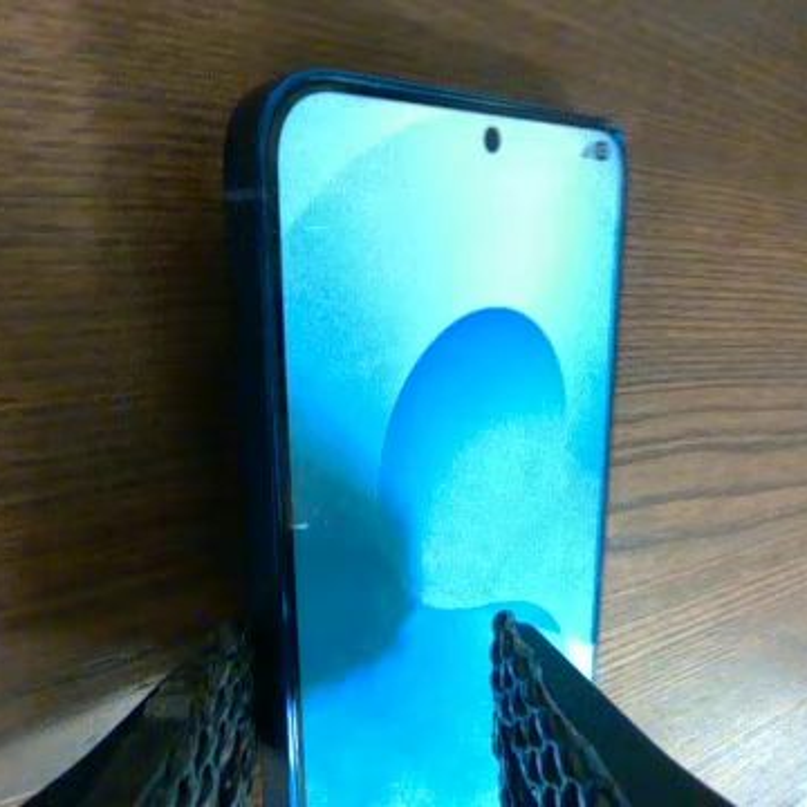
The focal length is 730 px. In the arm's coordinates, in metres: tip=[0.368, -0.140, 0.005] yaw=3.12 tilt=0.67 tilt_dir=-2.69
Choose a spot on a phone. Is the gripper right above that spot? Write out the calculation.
Phone: pixel (429, 200)
Going straight down, the gripper lands at: (350, 644)
Gap right in the picture: about 0.012 m
Gap up in the picture: about 0.060 m
Picture right, in the arm's axes = (cos(yaw), sin(yaw)) = (cos(3.12), sin(3.12)) = (-1.000, 0.022)
Picture up, in the arm's axes = (-sin(yaw), cos(yaw)) = (-0.022, -1.000)
Move = gap right * picture right + gap up * picture up = 0.012 * (-1.000, 0.022) + 0.060 * (-0.022, -1.000) = (-0.013, -0.060) m
New position = tip + move = (0.368, -0.140) + (-0.013, -0.060) = (0.355, -0.200) m
Length of the move = sqrt((-0.013)^2 + (-0.060)^2) = 0.061 m
Lined up (within 0.02 m)? 0.061 >= 0.02, so no
